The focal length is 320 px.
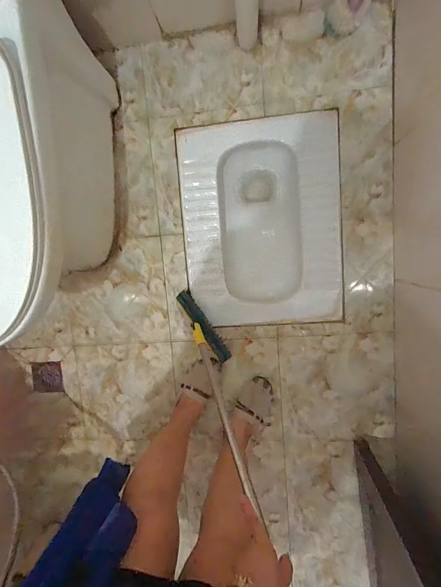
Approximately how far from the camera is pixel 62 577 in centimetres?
42.7

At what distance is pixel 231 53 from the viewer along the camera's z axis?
2.568 ft

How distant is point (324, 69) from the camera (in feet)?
2.505

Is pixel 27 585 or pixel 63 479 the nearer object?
pixel 27 585

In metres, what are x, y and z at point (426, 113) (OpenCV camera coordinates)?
(0.420, -0.368, 0.646)

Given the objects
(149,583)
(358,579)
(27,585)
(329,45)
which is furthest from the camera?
(358,579)

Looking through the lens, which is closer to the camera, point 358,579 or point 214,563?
point 214,563

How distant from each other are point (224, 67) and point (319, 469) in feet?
3.640

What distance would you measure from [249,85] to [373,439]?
98.7cm

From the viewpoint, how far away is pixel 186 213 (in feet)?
2.802

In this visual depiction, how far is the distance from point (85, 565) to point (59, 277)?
671mm

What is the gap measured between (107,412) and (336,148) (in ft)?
3.160

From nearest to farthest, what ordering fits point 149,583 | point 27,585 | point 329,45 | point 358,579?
point 27,585, point 149,583, point 329,45, point 358,579

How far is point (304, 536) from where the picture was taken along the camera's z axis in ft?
3.035

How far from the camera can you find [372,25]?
73.6cm

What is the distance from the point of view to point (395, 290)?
2.625 feet

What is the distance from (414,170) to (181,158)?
55.5 cm

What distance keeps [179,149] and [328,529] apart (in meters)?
1.150

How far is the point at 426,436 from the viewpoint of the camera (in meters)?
0.689

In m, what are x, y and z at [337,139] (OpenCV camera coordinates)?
(0.289, -0.380, 0.784)

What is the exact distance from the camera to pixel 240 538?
480 mm

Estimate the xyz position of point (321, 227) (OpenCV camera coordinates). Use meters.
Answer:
(0.259, -0.169, 0.811)
